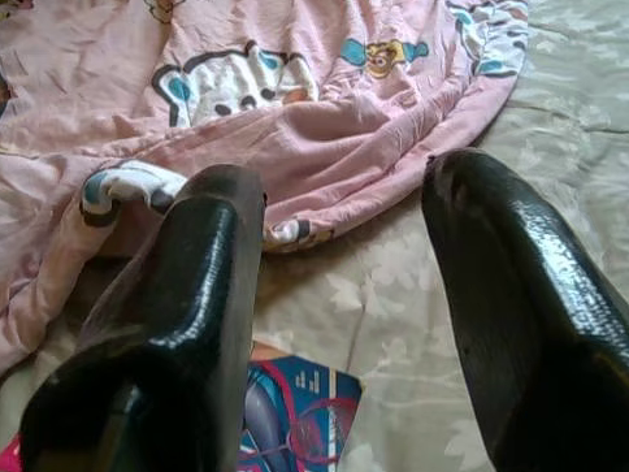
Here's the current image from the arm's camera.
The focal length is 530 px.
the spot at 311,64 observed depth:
608mm
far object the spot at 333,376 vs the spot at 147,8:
The spot at 147,8
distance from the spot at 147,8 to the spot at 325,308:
495mm
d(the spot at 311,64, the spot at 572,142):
308mm
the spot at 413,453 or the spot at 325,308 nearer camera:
The spot at 413,453
